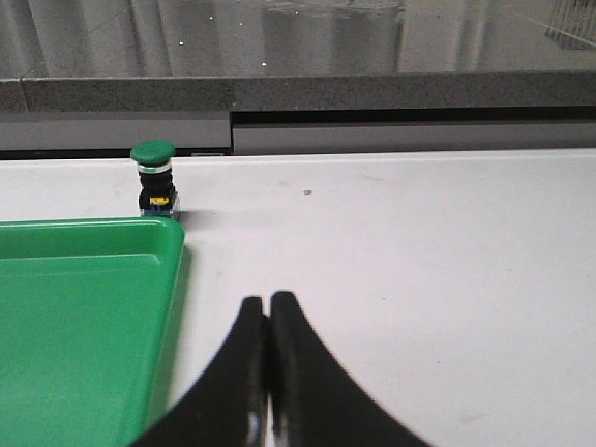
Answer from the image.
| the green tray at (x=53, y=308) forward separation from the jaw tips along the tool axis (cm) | 22 |
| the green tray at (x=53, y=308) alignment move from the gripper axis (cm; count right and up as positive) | [-16, -14] |
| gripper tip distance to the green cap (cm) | 34 |
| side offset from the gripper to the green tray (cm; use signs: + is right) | -16 |
